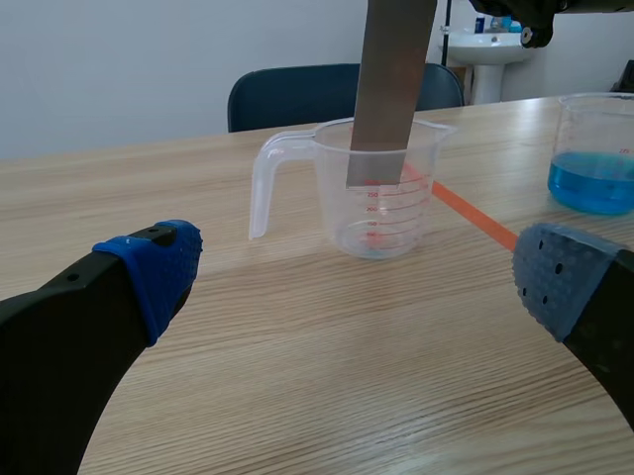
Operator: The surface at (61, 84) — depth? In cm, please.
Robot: ~114.0cm
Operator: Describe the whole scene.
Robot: A clear plastic measuring jug with red markings stands on a light wooden table, with a flat metal piece in front of or inside it. A clear container of blue liquid is at the right, and two black gripper fingers with blue textured tips reach in from the sides. Behind the table are a dark chair back, a pale wall and a white sink.
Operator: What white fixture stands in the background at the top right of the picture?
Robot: Sink
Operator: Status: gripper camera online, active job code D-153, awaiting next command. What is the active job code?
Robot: The active job code is D-153.
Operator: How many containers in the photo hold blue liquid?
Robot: One
